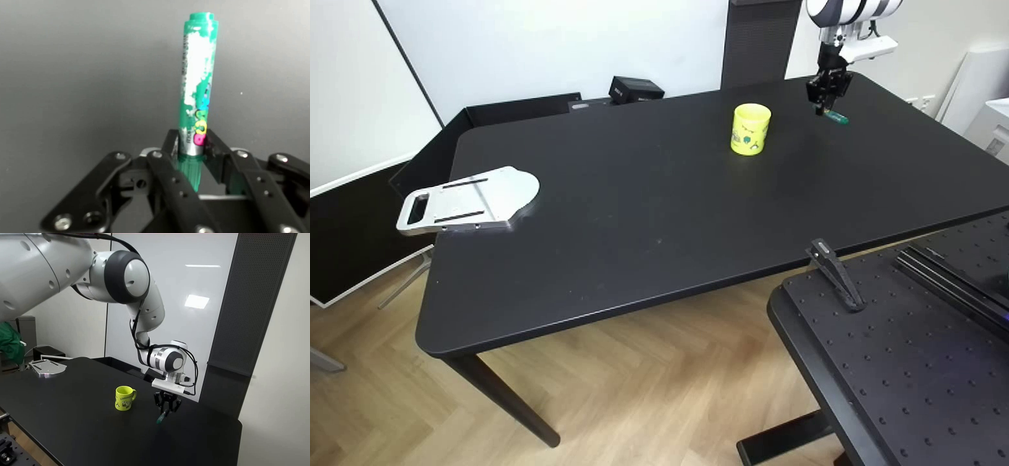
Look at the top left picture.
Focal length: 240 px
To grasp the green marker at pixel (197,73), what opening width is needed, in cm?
about 1.7 centimetres
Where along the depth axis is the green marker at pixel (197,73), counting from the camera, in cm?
about 13.9 centimetres
